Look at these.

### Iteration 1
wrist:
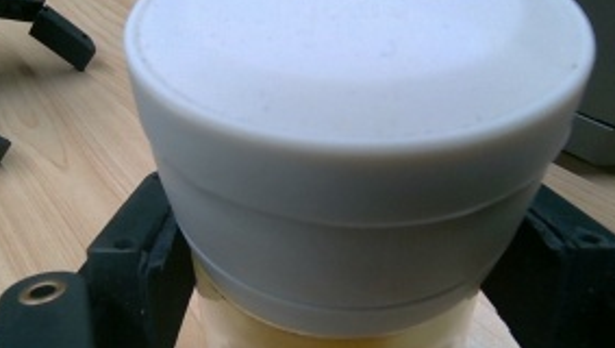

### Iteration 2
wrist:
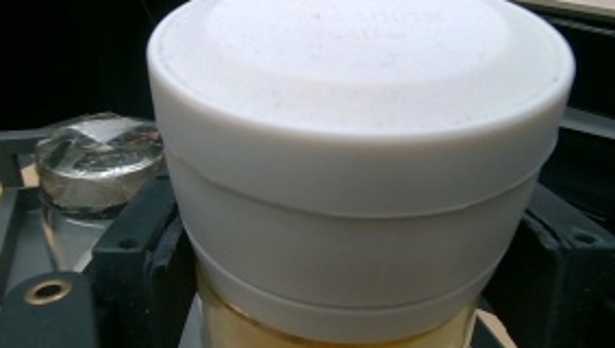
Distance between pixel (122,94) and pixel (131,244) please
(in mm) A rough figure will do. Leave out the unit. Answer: 1483
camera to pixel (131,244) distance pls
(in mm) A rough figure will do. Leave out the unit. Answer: 72
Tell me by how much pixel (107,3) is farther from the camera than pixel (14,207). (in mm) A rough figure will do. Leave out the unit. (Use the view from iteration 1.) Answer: 129
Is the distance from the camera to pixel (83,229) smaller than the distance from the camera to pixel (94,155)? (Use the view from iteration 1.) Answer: Yes.
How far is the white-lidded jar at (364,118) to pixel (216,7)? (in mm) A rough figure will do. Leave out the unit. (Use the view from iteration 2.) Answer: 35
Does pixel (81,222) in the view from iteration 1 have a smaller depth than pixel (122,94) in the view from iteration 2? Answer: Yes.
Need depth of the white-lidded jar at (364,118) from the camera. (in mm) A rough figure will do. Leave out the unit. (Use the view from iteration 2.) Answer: 52
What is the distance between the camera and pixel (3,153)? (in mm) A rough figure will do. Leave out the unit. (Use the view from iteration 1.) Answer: 185
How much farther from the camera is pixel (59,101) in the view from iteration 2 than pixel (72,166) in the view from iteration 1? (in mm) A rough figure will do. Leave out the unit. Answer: 1235
